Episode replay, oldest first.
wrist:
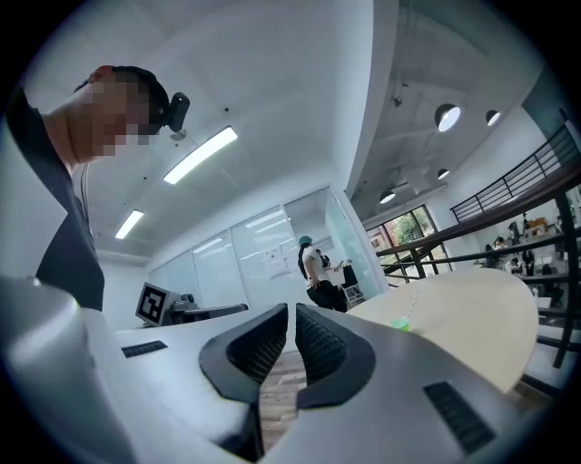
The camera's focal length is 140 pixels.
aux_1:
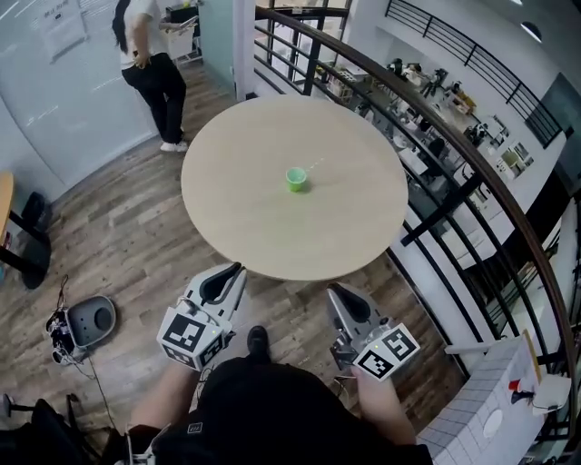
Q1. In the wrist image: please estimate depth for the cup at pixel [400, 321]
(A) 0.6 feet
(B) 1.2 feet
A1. (B)

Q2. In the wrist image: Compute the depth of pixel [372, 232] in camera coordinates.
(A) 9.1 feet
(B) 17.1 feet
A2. (B)

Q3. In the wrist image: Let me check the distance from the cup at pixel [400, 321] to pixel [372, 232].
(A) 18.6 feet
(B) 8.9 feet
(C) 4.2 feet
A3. (A)

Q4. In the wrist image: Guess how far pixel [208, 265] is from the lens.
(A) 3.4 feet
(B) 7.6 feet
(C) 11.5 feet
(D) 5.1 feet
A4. (B)

